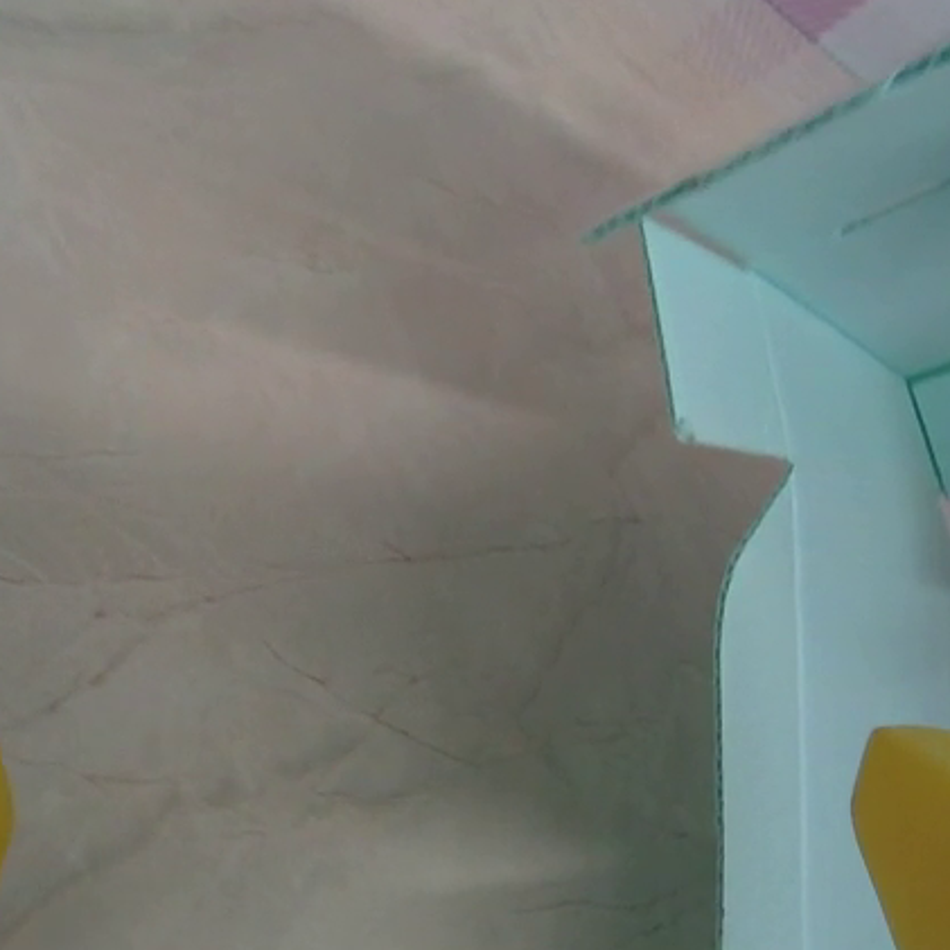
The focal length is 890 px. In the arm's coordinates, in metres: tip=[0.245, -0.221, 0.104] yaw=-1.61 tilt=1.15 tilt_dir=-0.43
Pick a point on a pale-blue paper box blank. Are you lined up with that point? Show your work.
Pale-blue paper box blank: pixel (944, 238)
Spot straight below the gripper: (102, 856)
Gap right in the image ~ 0.092 m
Gap up in the image ~ 0.102 m
Image right, in the arm's axes = (cos(yaw), sin(yaw)) = (cos(-1.61), sin(-1.61)) = (-0.039, -0.999)
Image up, in the arm's axes = (-sin(yaw), cos(yaw)) = (0.999, -0.039)
Move = gap right * image right + gap up * image up = 0.092 * (-0.039, -0.999) + 0.102 * (0.999, -0.039) = (0.098, -0.096) m
Goal = tip + move = (0.245, -0.221) + (0.098, -0.096) = (0.343, -0.317) m
Length of the move = sqrt(0.098**2 + (-0.096)**2) = 0.137 m
Lined up (within 0.02 m)? 0.137 >= 0.02, so no
